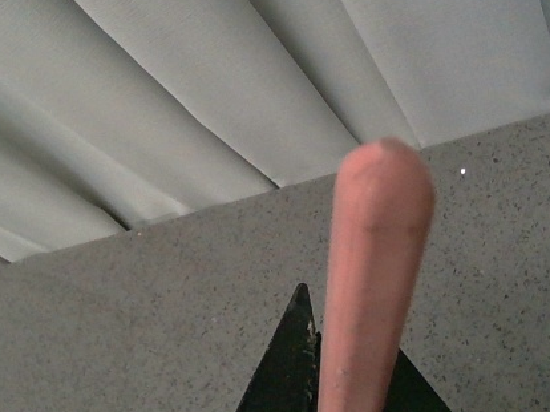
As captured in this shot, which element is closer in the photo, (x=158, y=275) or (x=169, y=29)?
(x=169, y=29)

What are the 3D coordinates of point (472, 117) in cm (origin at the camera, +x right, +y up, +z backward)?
(13.3, 6.0, -35.5)

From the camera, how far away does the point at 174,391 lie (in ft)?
1.314

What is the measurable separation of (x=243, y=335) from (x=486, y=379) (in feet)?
0.558

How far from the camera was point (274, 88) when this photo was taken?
33.6 cm

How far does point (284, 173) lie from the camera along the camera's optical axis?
422 mm

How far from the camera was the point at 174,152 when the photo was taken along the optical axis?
40.9 centimetres

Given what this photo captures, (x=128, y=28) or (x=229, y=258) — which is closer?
(x=128, y=28)

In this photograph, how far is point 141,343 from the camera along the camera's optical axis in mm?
443

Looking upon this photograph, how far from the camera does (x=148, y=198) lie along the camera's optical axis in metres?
0.489

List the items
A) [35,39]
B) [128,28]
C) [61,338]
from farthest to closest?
[61,338]
[35,39]
[128,28]

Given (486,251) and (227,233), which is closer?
(486,251)

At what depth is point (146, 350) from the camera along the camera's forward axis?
0.437 metres

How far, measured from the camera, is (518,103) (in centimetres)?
34.1

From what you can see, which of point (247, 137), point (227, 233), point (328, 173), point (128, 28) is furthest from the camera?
point (227, 233)

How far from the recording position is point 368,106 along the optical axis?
36.9cm

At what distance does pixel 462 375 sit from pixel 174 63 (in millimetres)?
241

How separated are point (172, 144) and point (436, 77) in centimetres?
19.7

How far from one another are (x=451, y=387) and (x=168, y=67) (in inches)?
9.57

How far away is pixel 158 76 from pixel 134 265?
9.25 inches

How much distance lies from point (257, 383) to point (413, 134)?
1.085 ft

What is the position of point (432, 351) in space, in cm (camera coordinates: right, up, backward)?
(9.2, -8.5, -31.4)

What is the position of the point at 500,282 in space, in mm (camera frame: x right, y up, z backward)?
(131, -44, -311)
